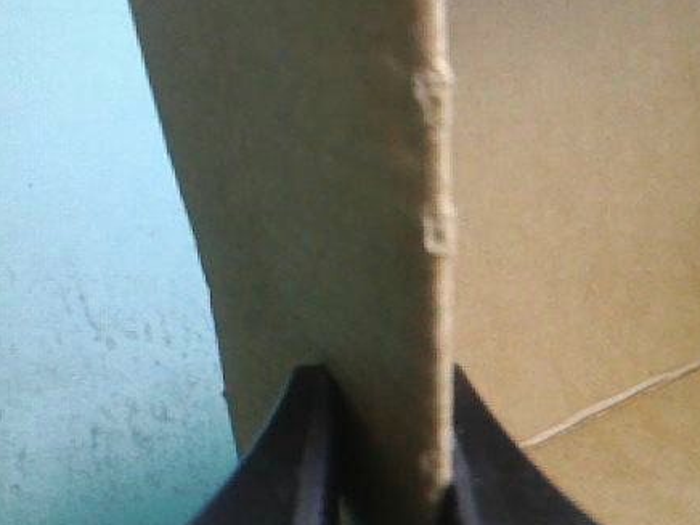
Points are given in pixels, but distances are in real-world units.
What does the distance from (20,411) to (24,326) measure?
4.4 cm

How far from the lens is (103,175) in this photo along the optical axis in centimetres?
47.5

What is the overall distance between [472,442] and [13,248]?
1.289 ft

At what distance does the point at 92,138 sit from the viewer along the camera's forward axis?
486mm

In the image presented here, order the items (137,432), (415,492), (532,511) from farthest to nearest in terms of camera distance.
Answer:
(137,432)
(415,492)
(532,511)

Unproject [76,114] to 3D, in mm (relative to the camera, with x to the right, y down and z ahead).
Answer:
(-168, -91, 490)

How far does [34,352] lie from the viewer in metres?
0.411

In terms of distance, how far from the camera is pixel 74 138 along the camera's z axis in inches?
18.93

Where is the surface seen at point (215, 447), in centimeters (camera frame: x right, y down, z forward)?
(-6.9, 9.6, 42.3)

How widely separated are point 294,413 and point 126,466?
0.327 meters

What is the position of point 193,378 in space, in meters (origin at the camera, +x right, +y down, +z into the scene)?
(-0.084, 0.062, 0.435)

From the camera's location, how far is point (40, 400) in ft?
1.316

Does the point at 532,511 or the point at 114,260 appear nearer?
the point at 532,511

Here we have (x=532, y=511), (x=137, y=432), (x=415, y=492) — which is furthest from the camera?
(x=137, y=432)

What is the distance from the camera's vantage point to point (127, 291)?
1.459 feet

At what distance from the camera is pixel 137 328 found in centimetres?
43.6

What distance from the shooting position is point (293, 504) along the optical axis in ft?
0.267

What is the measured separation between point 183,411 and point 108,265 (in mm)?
93

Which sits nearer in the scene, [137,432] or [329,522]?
[329,522]

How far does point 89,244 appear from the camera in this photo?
0.450 meters

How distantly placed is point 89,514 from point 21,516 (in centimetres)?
2.9
